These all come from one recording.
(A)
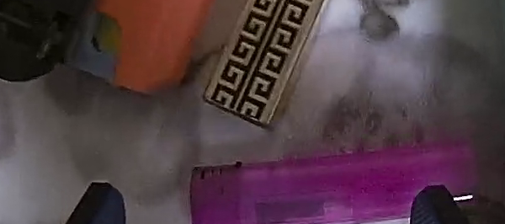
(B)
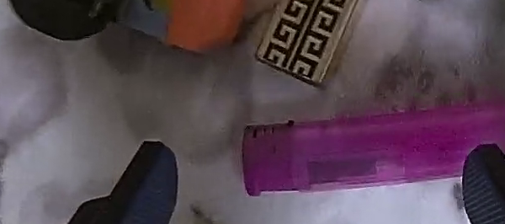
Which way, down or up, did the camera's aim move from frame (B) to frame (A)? up
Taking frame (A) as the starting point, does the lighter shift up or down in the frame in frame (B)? up
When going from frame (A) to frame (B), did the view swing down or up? down
